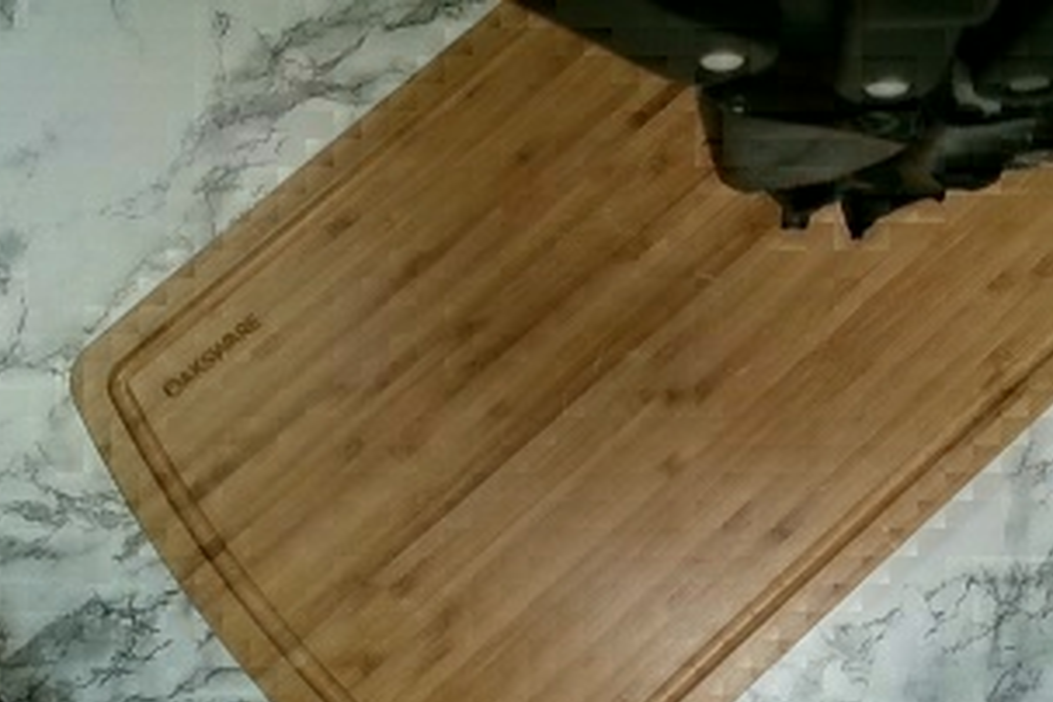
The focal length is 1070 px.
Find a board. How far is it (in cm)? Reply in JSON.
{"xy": [620, 453], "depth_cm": 45.1}
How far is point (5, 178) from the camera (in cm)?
48.3
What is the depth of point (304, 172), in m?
0.478
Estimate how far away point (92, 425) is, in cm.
46.2
